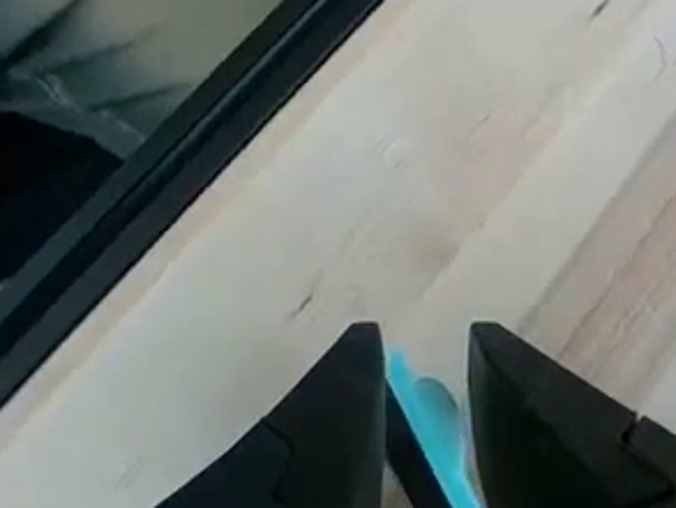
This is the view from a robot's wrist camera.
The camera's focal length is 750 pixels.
[INFO] viewer distance to point <17, 63>: 43.8 cm
[INFO] deeper of point <534, 338> and point <231, 91>: Point <231, 91>
[INFO] sensor-to-point <441, 379> distance: 14.2 cm
[INFO] point <109, 384> → point <231, 91> length: 7.2 cm
[INFO] depth of point <427, 195>: 15.7 cm
[INFO] measured distance point <17, 63> to point <534, 338>: 39.1 cm
[INFO] camera range to point <515, 137>: 15.9 cm
[INFO] point <427, 195>–point <515, 137> distance: 2.3 cm
